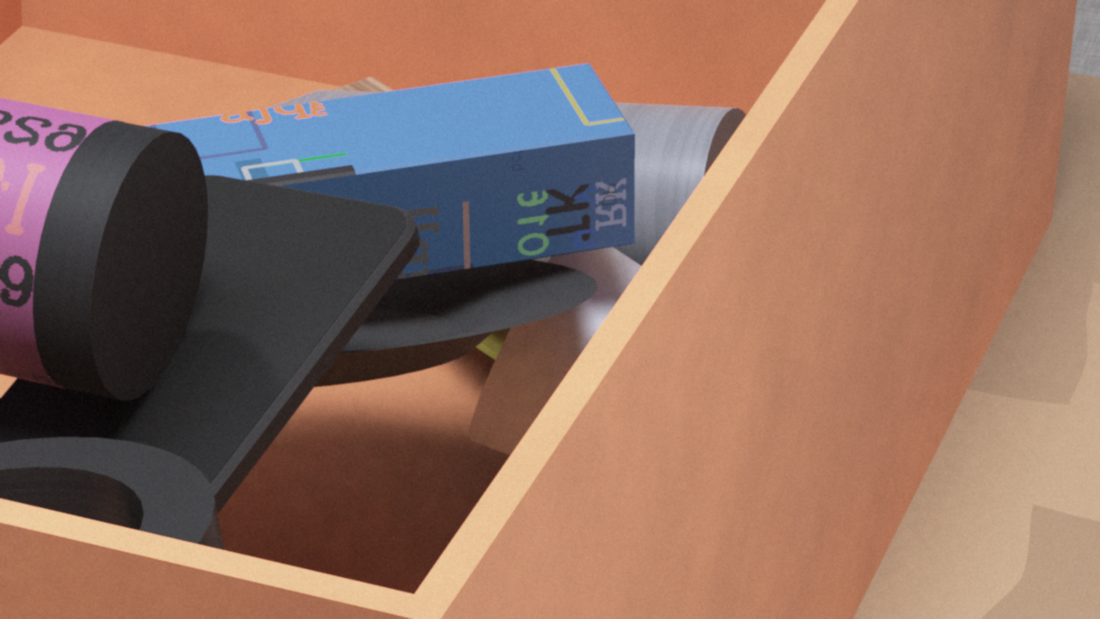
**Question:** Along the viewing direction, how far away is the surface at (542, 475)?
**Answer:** 0.690 m

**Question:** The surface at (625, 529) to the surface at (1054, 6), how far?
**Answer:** 0.451 m

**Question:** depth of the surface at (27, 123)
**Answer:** 0.854 m

